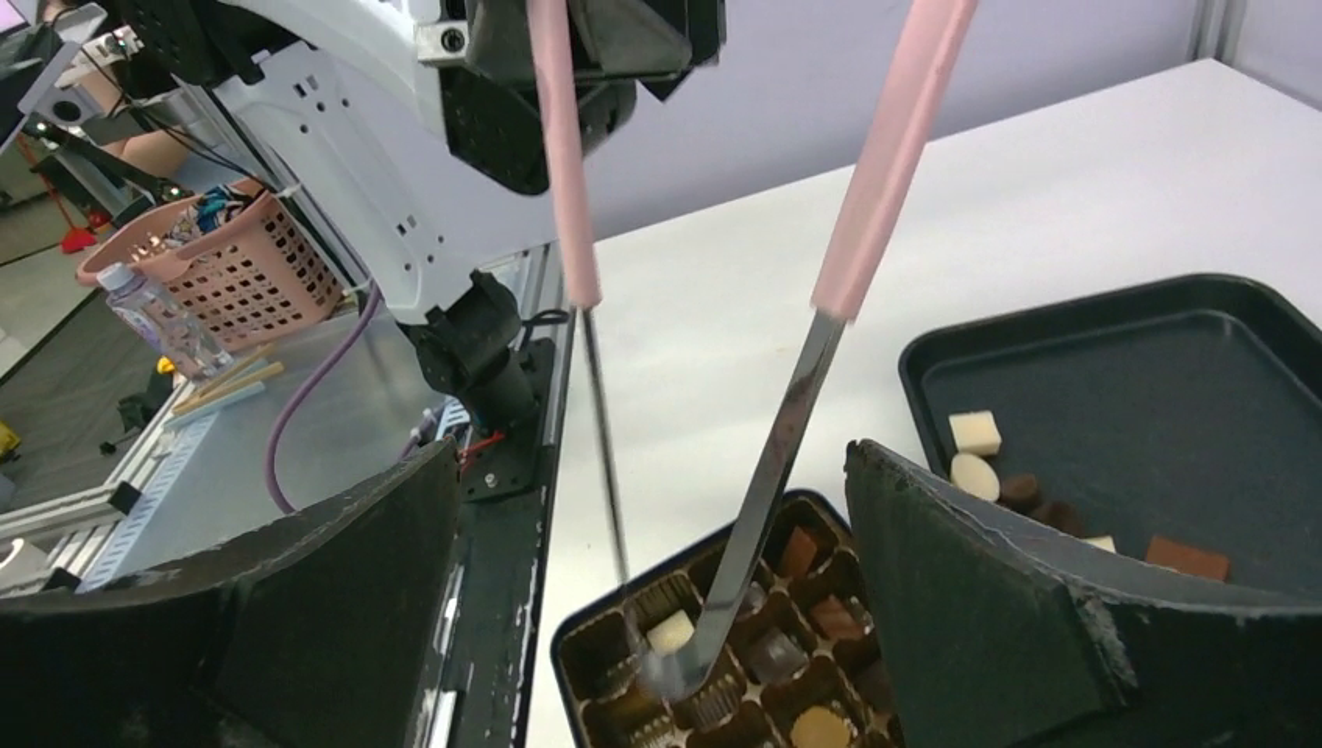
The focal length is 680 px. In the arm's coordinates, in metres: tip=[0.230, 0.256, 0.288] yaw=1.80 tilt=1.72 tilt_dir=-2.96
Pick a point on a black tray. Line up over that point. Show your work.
Black tray: pixel (1149, 382)
Spot straight below the gripper: (650, 452)
Error right in the picture ≈ 0.260 m
Error up in the picture ≈ 0.228 m
Picture right, in the arm's axes = (cos(yaw), sin(yaw)) = (cos(1.80), sin(1.80)) = (-0.227, 0.974)
Picture up, in the arm's axes = (-sin(yaw), cos(yaw)) = (-0.974, -0.227)
Move = error right * picture right + error up * picture up = 0.260 * (-0.227, 0.974) + 0.228 * (-0.974, -0.227) = (-0.281, 0.201) m
Target = tip + move = (0.230, 0.256) + (-0.281, 0.201) = (-0.051, 0.457) m
Length of the move = sqrt((-0.281)^2 + 0.201^2) = 0.345 m
Already lined up (within 0.02 m)? 0.345 >= 0.02, so no
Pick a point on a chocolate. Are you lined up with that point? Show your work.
Chocolate: pixel (1021, 490)
Spot straight below the gripper: (650, 452)
Error right in the picture ≈ 0.150 m
Error up in the picture ≈ 0.156 m (as if seen from straight overhead; perspective puts the point's pixel below the landing spot)
Picture right, in the arm's axes = (cos(yaw), sin(yaw)) = (cos(1.80), sin(1.80)) = (-0.227, 0.974)
Picture up, in the arm's axes = (-sin(yaw), cos(yaw)) = (-0.974, -0.227)
Move = error right * picture right + error up * picture up = 0.150 * (-0.227, 0.974) + 0.156 * (-0.974, -0.227) = (-0.186, 0.111) m
Target = tip + move = (0.230, 0.256) + (-0.186, 0.111) = (0.044, 0.367) m
Length of the move = sqrt((-0.186)^2 + 0.111^2) = 0.217 m
Lined up (within 0.02 m)? 0.217 >= 0.02, so no
